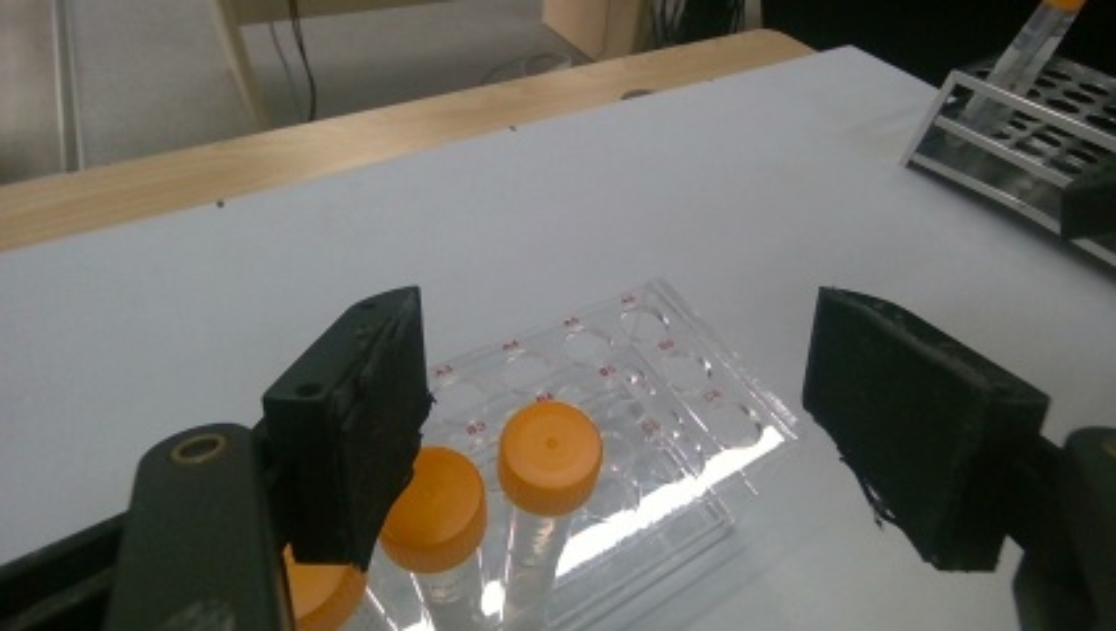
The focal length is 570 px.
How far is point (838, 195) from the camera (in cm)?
39.8
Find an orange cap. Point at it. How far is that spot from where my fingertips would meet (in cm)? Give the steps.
Where the fingertips would meet: pixel (608, 325), depth ≈ 11.2 cm
Orange cap: pixel (551, 453), depth ≈ 11.2 cm
Ahead = object depth − fingertip depth = 11.2 − 11.2 = 0.0 cm
Right of the fingertips ≈ -1.1 cm
Down from the fingertips ≈ 2.5 cm
Total distance = √(ahead² + right² + down²) = √(0.0² + (-1.1)² + 2.5²) = 2.7 cm
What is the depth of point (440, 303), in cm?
29.9
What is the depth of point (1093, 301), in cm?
34.3
